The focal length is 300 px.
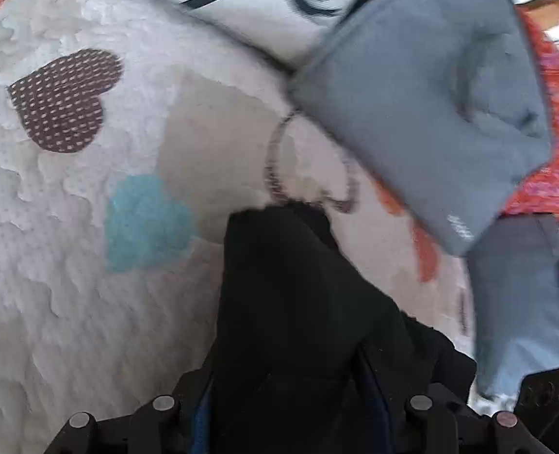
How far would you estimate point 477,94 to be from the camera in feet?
0.853

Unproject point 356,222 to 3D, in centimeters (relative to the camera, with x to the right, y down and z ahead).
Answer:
(6.9, -0.5, 26.4)

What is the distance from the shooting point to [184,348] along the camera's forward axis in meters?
0.136

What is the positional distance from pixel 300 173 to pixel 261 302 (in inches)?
5.59

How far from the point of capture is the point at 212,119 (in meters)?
0.196

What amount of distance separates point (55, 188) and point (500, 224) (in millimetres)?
665

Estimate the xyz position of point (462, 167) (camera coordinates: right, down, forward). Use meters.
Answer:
(0.232, -0.084, 0.327)

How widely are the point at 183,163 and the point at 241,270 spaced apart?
0.086m

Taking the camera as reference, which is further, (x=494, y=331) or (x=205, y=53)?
(x=494, y=331)

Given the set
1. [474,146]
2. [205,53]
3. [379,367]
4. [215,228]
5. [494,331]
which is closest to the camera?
[379,367]

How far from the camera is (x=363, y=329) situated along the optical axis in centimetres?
11.9

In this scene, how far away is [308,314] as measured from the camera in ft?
0.369

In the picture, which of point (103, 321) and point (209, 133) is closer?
point (103, 321)

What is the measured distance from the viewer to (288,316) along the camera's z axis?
112 millimetres

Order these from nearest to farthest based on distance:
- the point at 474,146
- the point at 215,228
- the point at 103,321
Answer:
the point at 103,321, the point at 215,228, the point at 474,146

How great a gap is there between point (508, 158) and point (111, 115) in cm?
46.4

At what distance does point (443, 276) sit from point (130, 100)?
424 millimetres

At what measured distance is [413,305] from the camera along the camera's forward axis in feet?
0.968

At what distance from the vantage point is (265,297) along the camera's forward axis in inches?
4.60

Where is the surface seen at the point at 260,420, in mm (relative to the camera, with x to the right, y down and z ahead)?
(-8, 67, 88)

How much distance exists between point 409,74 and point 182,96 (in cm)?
20.8

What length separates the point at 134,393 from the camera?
4.34 inches

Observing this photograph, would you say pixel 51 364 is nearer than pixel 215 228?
Yes
